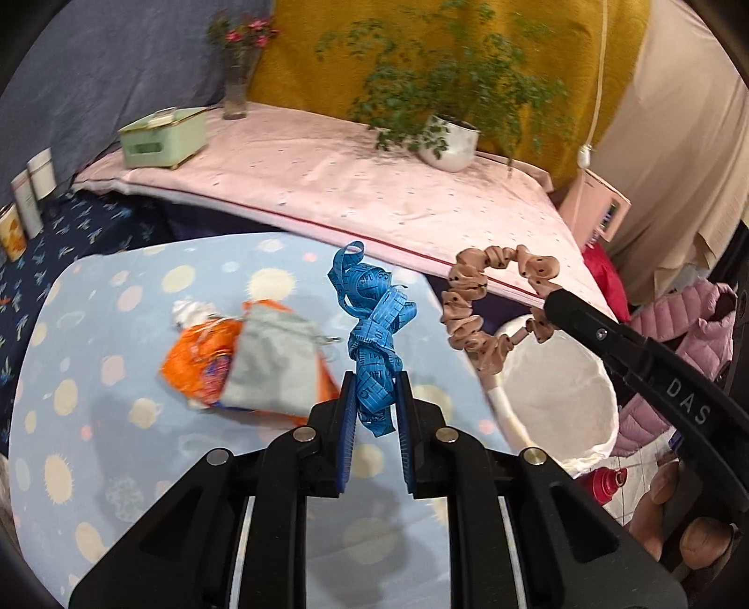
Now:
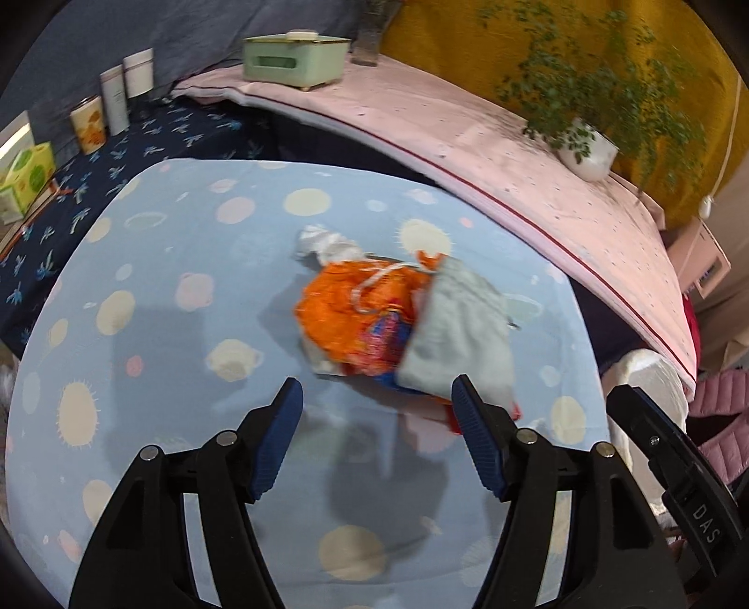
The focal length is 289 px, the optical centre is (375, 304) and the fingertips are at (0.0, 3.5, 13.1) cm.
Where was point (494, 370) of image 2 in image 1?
[293, 383]
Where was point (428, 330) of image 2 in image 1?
[238, 364]
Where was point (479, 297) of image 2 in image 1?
[283, 328]
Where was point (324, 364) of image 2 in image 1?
[191, 402]
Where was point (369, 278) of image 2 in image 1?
[200, 336]
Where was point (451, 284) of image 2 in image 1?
[257, 325]
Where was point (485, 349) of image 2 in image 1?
[285, 368]
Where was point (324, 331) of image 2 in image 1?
[181, 379]
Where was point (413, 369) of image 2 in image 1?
[231, 393]
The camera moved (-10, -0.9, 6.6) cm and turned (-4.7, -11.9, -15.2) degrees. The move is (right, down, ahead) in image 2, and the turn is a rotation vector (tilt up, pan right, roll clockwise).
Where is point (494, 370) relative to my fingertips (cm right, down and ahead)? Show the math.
In image 1: (293, 383)
Lens distortion: too large to triangulate
Depth ≈ 16.3 cm
Right of the camera ≈ 7.3 cm
Down from the camera ≈ 4.1 cm
From the fingertips = (right, down, depth) - fingertips = (7.3, 4.1, 16.3) - (0.0, 3.5, 13.1) = (7.3, 0.6, 3.2) cm
Is that point where the fingertips would close? no
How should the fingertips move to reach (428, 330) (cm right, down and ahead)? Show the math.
In image 1: (238, 364)
Lens distortion: too large to triangulate
Depth ≈ 16.3 cm
Right of the camera = (x - centre x) × depth / focal length = (428 - 375) × 16.3 / 289 = 3.0 cm
Down from the camera = (y - centre y) × depth / focal length = (330 - 304) × 16.3 / 289 = 1.5 cm
From the fingertips = (right, down, depth) - fingertips = (3.0, 1.5, 16.3) - (0.0, 3.5, 13.1) = (3.0, -2.0, 3.2) cm
Is that point where the fingertips would close? no
